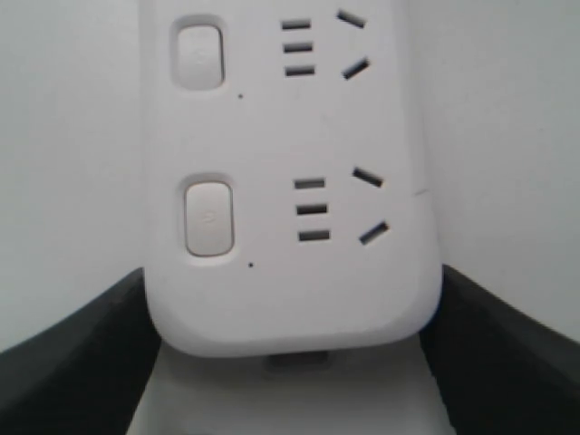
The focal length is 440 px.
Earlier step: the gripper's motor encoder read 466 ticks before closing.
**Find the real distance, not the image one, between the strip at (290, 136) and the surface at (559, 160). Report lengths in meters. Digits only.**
0.097

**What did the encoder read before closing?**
The encoder read 466 ticks before closing.

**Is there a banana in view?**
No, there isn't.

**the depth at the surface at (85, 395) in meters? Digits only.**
0.083

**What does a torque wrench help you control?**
It helps you control how tightly a bolt or nut is turned.

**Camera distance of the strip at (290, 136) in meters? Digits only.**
0.104

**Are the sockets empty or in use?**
The visible sockets are empty, with nothing plugged in.

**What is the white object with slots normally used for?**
It is normally used for plugging in electrical devices to give them power.

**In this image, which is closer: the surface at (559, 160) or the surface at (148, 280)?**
surface at (148, 280)

